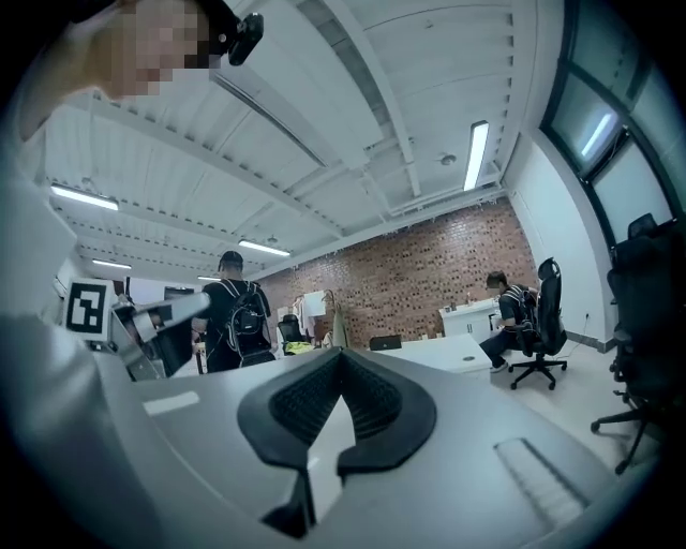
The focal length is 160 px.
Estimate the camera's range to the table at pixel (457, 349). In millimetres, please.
Approx. 790 mm.

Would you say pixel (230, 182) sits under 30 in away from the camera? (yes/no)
No.

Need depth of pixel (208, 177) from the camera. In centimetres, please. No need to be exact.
Approx. 156 cm.

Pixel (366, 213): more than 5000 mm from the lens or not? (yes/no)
No.

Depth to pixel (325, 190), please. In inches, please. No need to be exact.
Approx. 91 in.

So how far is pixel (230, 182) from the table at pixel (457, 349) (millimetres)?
Approx. 2892 mm.

